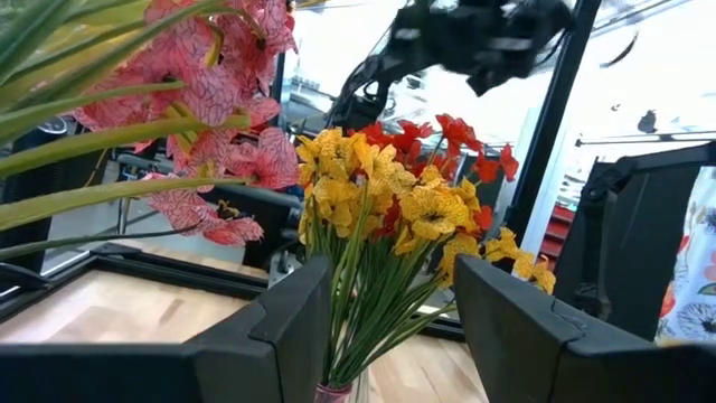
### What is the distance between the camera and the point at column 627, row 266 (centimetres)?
237.5 centimetres

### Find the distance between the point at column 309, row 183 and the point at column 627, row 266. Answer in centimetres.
281.0 centimetres

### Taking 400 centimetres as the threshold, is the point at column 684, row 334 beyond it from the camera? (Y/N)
N

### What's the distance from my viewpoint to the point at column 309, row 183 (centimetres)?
25.6 centimetres

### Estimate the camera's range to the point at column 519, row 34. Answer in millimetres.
361 millimetres

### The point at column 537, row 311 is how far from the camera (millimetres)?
69 millimetres

